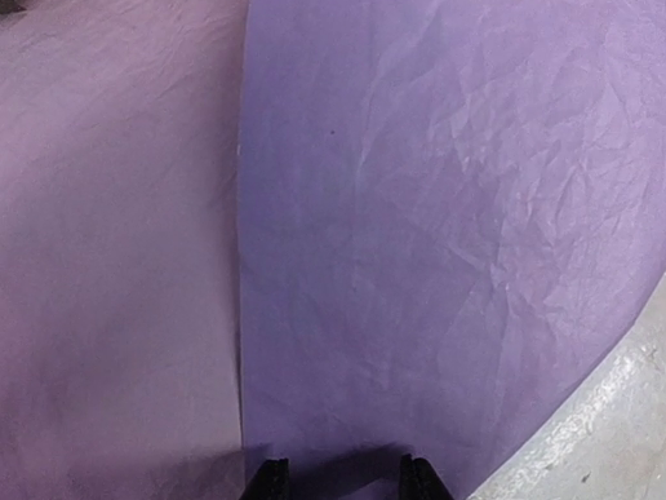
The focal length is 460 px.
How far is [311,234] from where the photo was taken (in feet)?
0.360

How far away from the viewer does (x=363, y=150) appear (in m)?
0.115

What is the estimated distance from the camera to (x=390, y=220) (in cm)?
11.1

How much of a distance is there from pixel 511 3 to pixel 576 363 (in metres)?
0.118

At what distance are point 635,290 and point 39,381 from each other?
0.165m

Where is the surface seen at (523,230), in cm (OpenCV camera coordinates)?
(4.9, -0.5, 11.2)

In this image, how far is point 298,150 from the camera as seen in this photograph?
116 mm

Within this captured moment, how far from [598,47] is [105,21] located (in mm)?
171

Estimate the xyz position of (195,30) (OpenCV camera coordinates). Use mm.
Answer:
(-43, -68, 126)

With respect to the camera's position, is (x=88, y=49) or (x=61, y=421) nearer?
(x=61, y=421)

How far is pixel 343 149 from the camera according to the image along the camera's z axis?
0.379ft

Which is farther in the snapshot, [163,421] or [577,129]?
[577,129]

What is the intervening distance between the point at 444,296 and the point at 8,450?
124 mm

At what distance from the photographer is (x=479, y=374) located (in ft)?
0.338

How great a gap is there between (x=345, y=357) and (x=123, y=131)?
8.7 centimetres

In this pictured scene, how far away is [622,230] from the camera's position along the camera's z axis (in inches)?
4.48

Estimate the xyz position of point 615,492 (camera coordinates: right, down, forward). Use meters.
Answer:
(0.076, 0.066, 0.095)

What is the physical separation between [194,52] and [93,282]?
7.3 centimetres

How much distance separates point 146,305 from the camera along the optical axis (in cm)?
10.5

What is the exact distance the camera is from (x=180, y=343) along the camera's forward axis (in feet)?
0.338

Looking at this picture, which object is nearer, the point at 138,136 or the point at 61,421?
the point at 61,421
